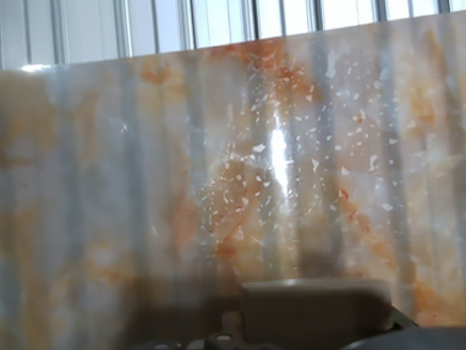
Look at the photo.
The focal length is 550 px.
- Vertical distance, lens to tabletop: 39 cm
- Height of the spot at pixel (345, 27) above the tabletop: 0 cm
